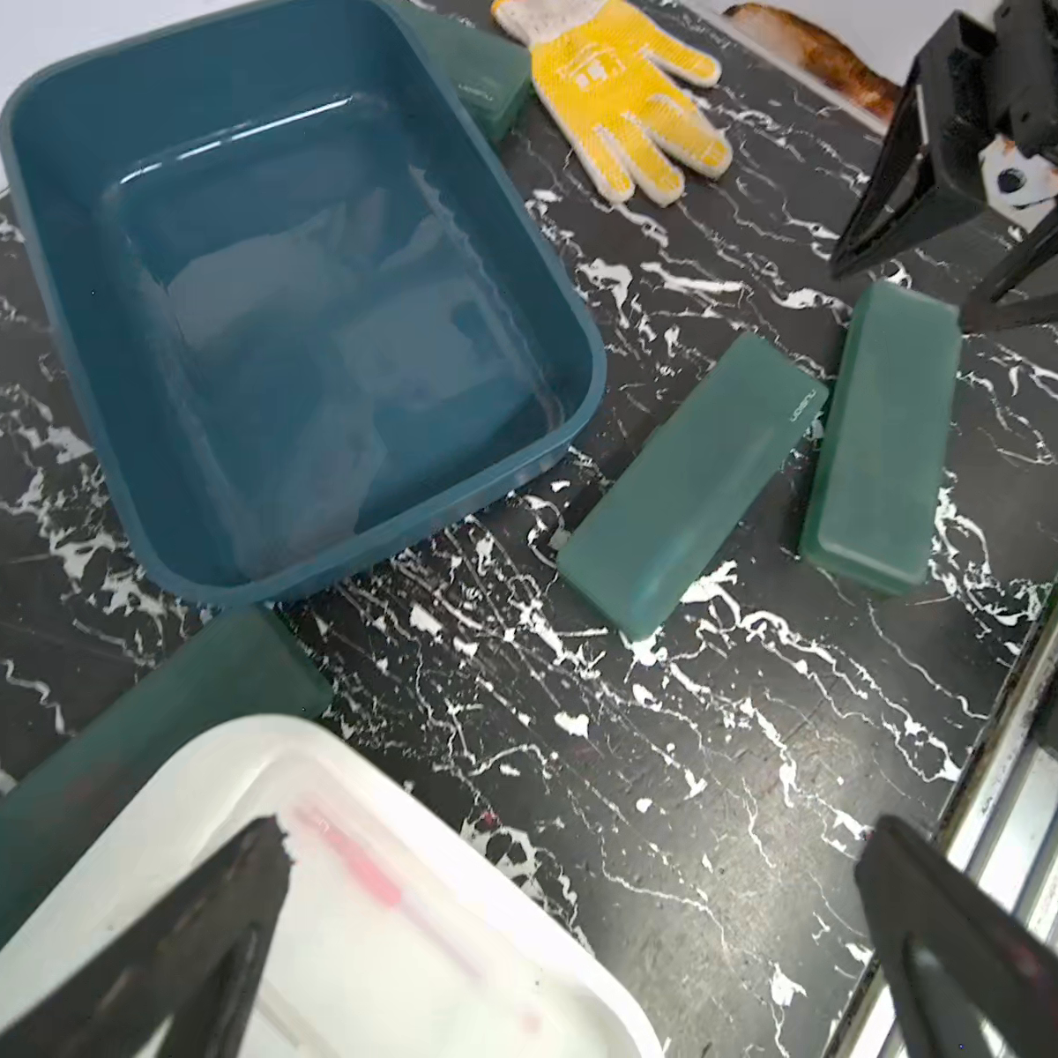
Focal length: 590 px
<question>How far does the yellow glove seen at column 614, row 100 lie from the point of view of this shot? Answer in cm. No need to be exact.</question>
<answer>Around 47cm.</answer>
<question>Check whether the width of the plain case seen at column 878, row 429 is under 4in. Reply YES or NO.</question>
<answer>YES</answer>
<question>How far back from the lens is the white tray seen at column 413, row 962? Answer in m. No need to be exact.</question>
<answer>0.27m.</answer>
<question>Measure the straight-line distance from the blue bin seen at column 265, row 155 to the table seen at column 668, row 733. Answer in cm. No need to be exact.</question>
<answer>46cm</answer>
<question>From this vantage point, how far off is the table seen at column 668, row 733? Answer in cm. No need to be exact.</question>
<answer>33cm, roughly.</answer>
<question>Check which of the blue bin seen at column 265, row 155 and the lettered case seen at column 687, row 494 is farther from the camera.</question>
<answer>The blue bin sits farther back.</answer>
